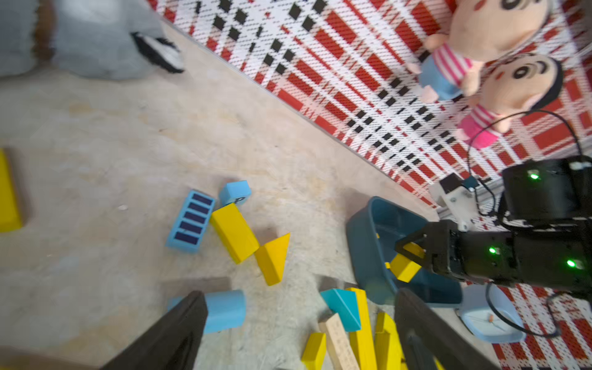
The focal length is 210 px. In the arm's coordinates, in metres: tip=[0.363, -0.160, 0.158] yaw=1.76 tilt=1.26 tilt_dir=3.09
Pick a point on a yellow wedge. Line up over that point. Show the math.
Yellow wedge: pixel (273, 259)
Where the gripper would land: (209, 333)
Gap right in the image: about 0.051 m
Gap up in the image: about 0.068 m
Image right, in the arm's axes = (cos(yaw), sin(yaw)) = (cos(1.76), sin(1.76)) = (-0.188, 0.982)
Image up, in the arm's axes = (-sin(yaw), cos(yaw)) = (-0.982, -0.188)
Move = gap right * image right + gap up * image up = 0.051 * (-0.188, 0.982) + 0.068 * (-0.982, -0.188) = (-0.076, 0.037) m
New position = tip + move = (0.363, -0.160) + (-0.076, 0.037) = (0.287, -0.123) m
Length of the move = sqrt((-0.076)^2 + 0.037^2) = 0.085 m
Lined up before the move (within 0.02 m)? 0.085 >= 0.02, so no
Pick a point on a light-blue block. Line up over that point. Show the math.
Light-blue block: pixel (224, 310)
Where the gripper would land: (209, 333)
Gap right in the image: about 0.007 m
Gap up in the image: about 0.015 m
Image right, in the arm's axes = (cos(yaw), sin(yaw)) = (cos(1.76), sin(1.76)) = (-0.188, 0.982)
Image up, in the arm's axes = (-sin(yaw), cos(yaw)) = (-0.982, -0.188)
Move = gap right * image right + gap up * image up = 0.007 * (-0.188, 0.982) + 0.015 * (-0.982, -0.188) = (-0.016, 0.004) m
New position = tip + move = (0.363, -0.160) + (-0.016, 0.004) = (0.347, -0.156) m
Length of the move = sqrt((-0.016)^2 + 0.004^2) = 0.016 m
Lined up before the move (within 0.02 m)? 0.016 < 0.02, so yes
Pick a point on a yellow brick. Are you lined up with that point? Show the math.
Yellow brick: pixel (233, 236)
Where the gripper would land: (209, 333)
Gap right in the image: about 0.005 m
Gap up in the image: about 0.086 m
Image right, in the arm's axes = (cos(yaw), sin(yaw)) = (cos(1.76), sin(1.76)) = (-0.188, 0.982)
Image up, in the arm's axes = (-sin(yaw), cos(yaw)) = (-0.982, -0.188)
Move = gap right * image right + gap up * image up = 0.005 * (-0.188, 0.982) + 0.086 * (-0.982, -0.188) = (-0.085, -0.011) m
New position = tip + move = (0.363, -0.160) + (-0.085, -0.011) = (0.278, -0.171) m
Length of the move = sqrt((-0.085)^2 + (-0.011)^2) = 0.086 m
Lined up (within 0.02 m)? 0.086 >= 0.02, so no
